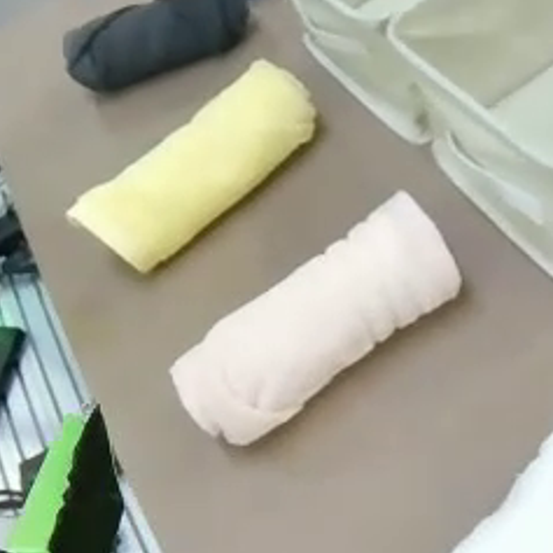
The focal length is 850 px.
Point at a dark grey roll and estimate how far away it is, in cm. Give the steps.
Pixel: (192, 22)
Edge pixels: (67, 68), (245, 3)
Span in pixels = √((245 − 67)² + (68 − 3)²) = 189 px
Physical span ≈ 20.9 cm
Depth = focal length × physical span / span in pixels = 850 × 20.9 / 189 = 94.0 cm
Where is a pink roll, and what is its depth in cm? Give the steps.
Pixel: (274, 353)
Edge pixels: (193, 414), (439, 237)
Span in pixels = √((439 − 193)² + (414 − 237)²) = 303 px
Physical span ≈ 20.8 cm
Depth = focal length × physical span / span in pixels = 850 × 20.8 / 303 = 58.3 cm
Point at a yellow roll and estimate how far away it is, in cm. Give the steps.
Pixel: (197, 173)
Edge pixels: (105, 242), (304, 88)
Span in pixels = √((304 − 105)² + (242 − 88)²) = 252 px
Physical span ≈ 21.8 cm
Depth = focal length × physical span / span in pixels = 850 × 21.8 / 252 = 73.5 cm
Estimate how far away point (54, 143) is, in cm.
91.6
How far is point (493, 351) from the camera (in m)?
0.579
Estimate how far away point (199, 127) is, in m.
0.729
